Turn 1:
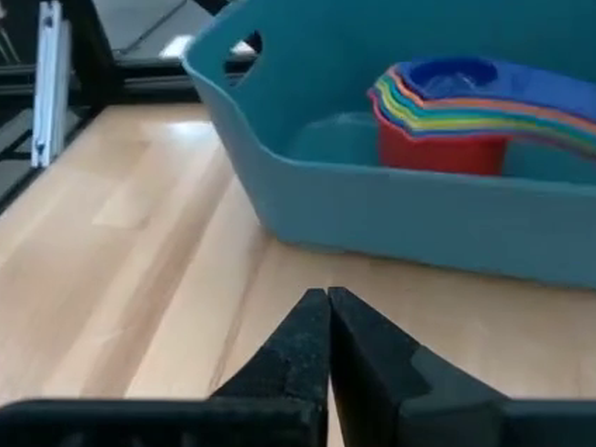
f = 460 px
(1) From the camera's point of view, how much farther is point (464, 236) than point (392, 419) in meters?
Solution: By about 0.157 meters.
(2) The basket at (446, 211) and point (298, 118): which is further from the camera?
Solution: Point (298, 118) is further.
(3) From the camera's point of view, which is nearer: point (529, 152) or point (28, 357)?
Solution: Point (28, 357) is closest.
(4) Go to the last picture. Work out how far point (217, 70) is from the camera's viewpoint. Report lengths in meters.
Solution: Depth: 0.247 meters.
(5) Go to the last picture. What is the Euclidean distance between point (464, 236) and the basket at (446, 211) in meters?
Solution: roughly 0.020 meters
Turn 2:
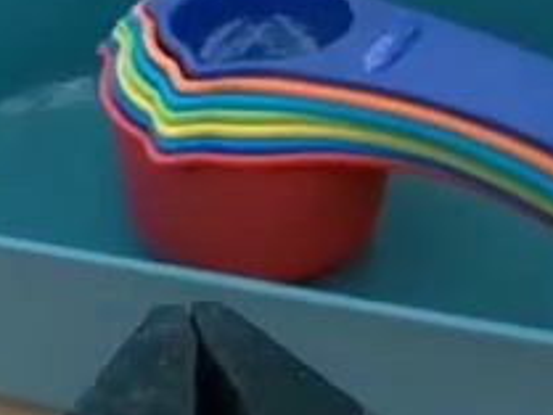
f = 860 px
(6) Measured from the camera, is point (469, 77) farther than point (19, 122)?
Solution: No.
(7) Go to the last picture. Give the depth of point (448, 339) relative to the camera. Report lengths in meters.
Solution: Maybe 0.143 meters.
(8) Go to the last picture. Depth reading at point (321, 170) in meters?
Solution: Estimated at 0.212 meters.
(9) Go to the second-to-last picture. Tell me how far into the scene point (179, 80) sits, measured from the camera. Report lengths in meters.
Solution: Maybe 0.456 meters.
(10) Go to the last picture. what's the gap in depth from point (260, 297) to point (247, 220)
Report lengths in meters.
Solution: That's about 0.074 meters.
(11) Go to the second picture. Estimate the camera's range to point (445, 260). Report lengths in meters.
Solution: Roughly 0.258 meters from the viewpoint.
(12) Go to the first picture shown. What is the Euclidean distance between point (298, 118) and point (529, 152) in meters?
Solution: 0.160 meters or so.
